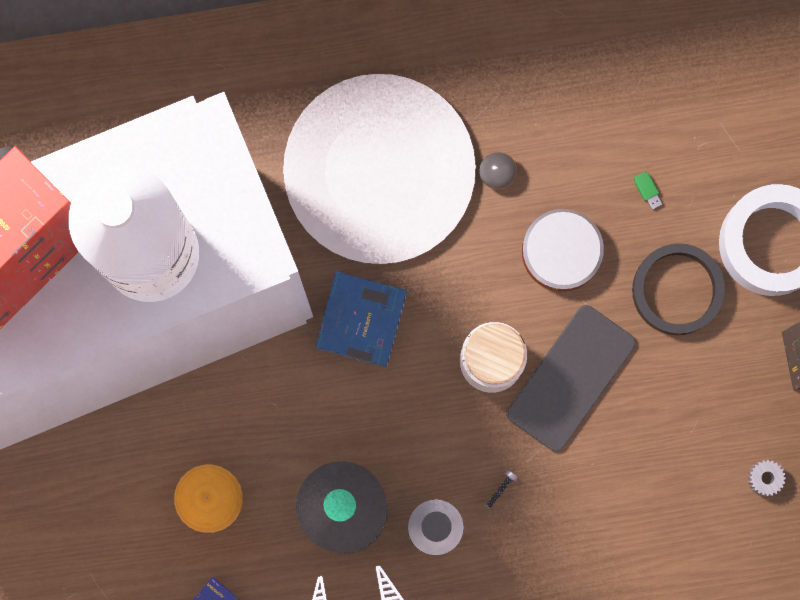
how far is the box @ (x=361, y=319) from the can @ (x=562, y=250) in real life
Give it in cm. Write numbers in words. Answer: Twenty-two centimetres.
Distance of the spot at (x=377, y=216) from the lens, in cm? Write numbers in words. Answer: Two hundred eighty centimetres.
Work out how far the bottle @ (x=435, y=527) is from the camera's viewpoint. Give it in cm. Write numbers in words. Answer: Two hundred sixty centimetres.
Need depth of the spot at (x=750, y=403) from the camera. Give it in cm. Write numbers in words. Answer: Two hundred seventy-eight centimetres.
